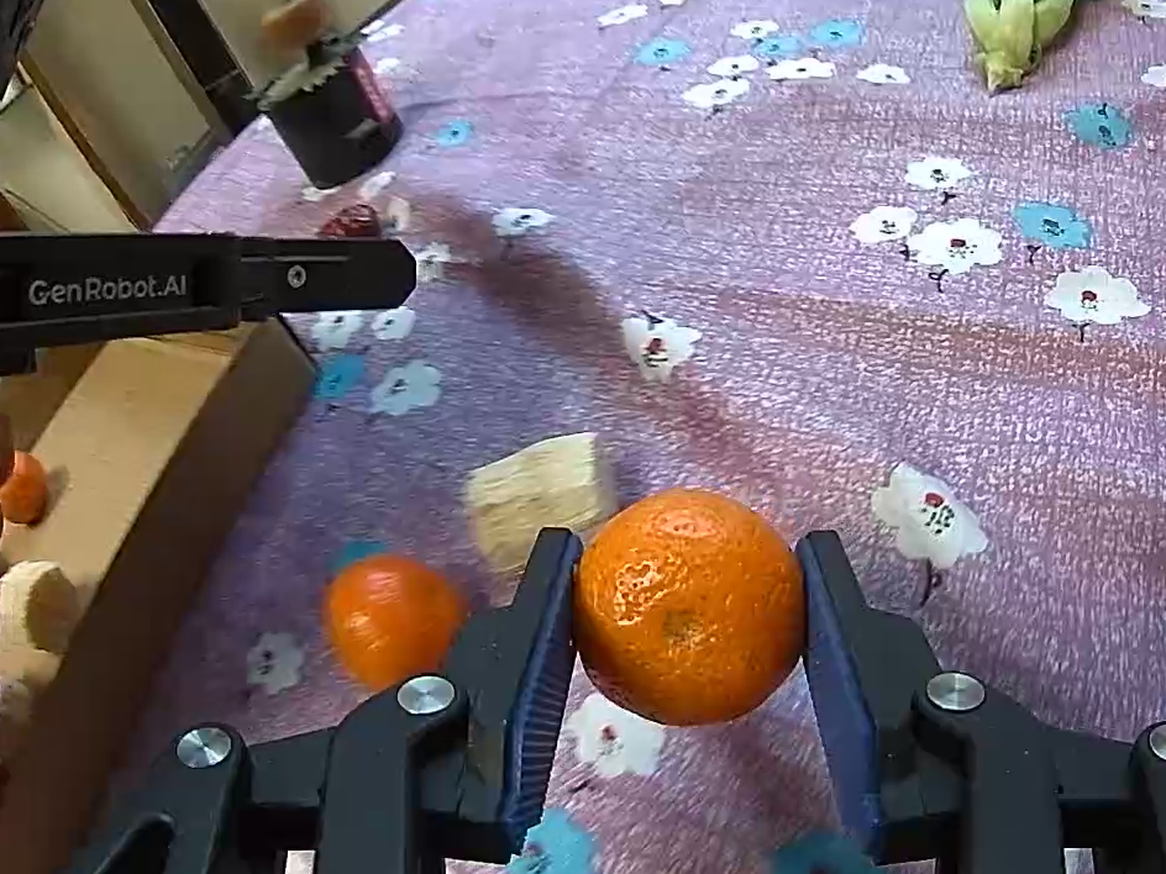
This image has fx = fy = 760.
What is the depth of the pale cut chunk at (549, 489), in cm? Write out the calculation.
Physical size ≈ 3.6 cm
Edges: (470, 538), (608, 454)
Size in pixels = √((608 − 470)² + (538 − 454)²) = 162 px
Distance = focal length × physical size ÷ size in pixels = 760 × 3.6 ÷ 162 = 16.9 cm
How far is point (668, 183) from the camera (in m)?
0.261
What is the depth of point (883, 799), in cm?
6.7
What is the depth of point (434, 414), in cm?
21.9
